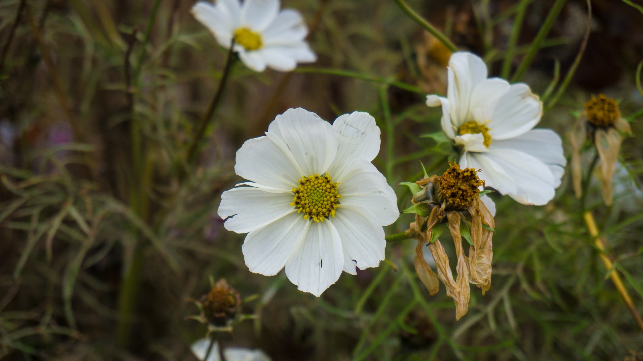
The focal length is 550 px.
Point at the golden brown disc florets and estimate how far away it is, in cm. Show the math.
Pixel: (221, 303)
Opposite edges: (215, 324), (227, 282)
Size in pixels = √((227 - 215)² + (324 - 282)²) = 44 px
Actual size ≈ 1.9 cm
Distance = focal length × actual size / size in pixels = 550 × 1.9 / 44 = 23.8 cm
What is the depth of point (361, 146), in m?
0.21
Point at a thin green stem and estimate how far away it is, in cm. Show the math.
Pixel: (211, 107)
Opposite edges: (188, 164), (233, 39)
Size in pixels = √((233 - 188)² + (164 - 39)²) = 133 px
Actual size ≈ 6.9 cm
Distance = focal length × actual size / size in pixels = 550 × 6.9 / 133 = 28.5 cm
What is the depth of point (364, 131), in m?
0.21
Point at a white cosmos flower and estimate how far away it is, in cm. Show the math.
Pixel: (311, 199)
Opposite edges: (293, 282), (328, 123)
Size in pixels = √((328 - 293)² + (282 - 123)²) = 163 px
Actual size ≈ 6.3 cm
Distance = focal length × actual size / size in pixels = 550 × 6.3 / 163 = 21.3 cm
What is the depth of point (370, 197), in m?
0.21
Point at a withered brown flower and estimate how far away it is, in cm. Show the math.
Pixel: (461, 223)
Opposite edges: (445, 171), (462, 315)
Size in pixels = √((462 - 445)² + (315 - 171)²) = 145 px
Actual size ≈ 5.4 cm
Distance = focal length × actual size / size in pixels = 550 × 5.4 / 145 = 20.5 cm
